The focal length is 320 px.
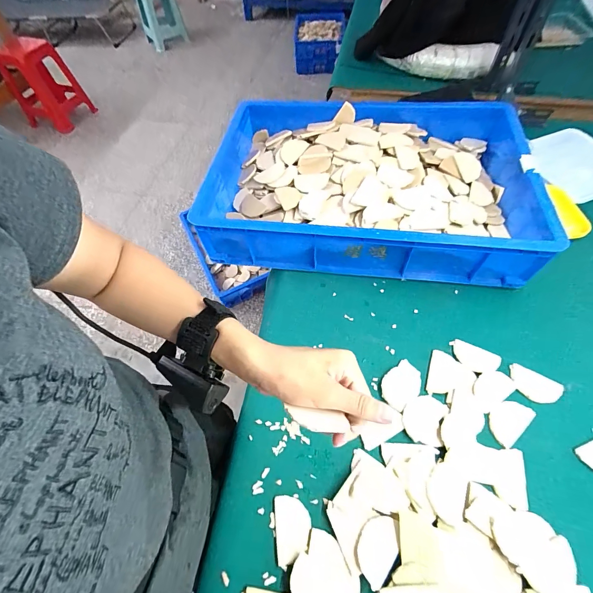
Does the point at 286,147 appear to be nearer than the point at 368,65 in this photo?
Yes

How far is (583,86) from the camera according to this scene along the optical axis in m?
1.183

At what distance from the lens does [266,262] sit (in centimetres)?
62.1

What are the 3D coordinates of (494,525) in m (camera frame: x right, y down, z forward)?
(0.232, 0.269, 0.376)

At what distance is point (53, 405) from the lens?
155mm

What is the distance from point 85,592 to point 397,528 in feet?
1.110

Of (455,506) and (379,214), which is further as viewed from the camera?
(379,214)

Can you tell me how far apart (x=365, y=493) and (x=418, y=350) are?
227 mm

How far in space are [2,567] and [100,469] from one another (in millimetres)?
50

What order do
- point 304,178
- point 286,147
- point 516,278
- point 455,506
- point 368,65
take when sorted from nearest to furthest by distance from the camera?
point 455,506 < point 516,278 < point 304,178 < point 286,147 < point 368,65

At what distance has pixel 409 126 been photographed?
70.2 cm

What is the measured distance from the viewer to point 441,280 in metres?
0.591

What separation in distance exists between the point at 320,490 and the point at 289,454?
60 millimetres

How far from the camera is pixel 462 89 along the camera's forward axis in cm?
102.0

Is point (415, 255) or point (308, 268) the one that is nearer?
point (415, 255)

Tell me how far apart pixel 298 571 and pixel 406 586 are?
120 millimetres

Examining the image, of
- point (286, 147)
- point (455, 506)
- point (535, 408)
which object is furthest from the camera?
point (286, 147)

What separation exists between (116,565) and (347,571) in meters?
0.286

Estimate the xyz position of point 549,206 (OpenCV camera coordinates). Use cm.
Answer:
(45.6, -16.3, 57.8)

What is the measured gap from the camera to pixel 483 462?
42.3 cm

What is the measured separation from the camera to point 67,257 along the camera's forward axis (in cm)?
22.4

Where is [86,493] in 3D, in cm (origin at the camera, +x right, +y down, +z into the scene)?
(-10.9, 10.2, 16.7)

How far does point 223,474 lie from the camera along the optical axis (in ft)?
1.453
